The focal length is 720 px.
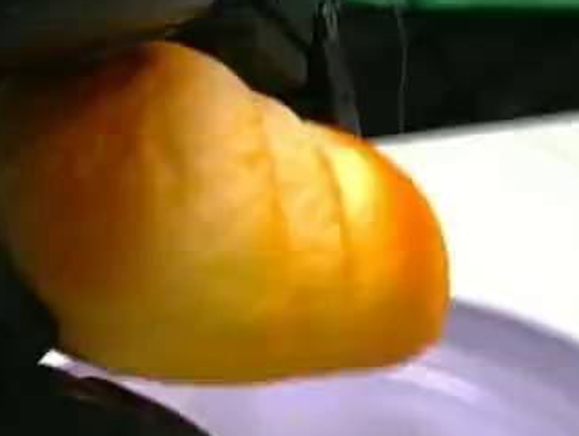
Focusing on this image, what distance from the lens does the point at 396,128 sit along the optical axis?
78.0cm

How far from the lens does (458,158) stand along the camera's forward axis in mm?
507

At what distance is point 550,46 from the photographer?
77.3 centimetres

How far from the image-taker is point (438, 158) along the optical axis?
20.06 inches

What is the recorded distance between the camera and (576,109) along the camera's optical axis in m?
0.802

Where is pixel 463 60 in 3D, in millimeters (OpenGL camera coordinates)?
(182, 166, -764)

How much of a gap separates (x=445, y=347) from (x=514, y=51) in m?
0.581

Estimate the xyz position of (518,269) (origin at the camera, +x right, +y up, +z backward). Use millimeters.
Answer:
(109, -25, -352)

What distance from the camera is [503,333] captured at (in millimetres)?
257

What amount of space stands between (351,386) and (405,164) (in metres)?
0.266

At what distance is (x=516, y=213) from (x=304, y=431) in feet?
0.737

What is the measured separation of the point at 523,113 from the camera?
31.26 inches

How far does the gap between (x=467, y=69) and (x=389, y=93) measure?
8.6cm

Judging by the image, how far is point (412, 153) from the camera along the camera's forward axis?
1.711ft

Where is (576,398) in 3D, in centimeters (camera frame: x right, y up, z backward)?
(9.1, -5.7, -23.6)

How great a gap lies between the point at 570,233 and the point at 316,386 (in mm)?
195

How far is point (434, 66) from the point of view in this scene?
0.762m
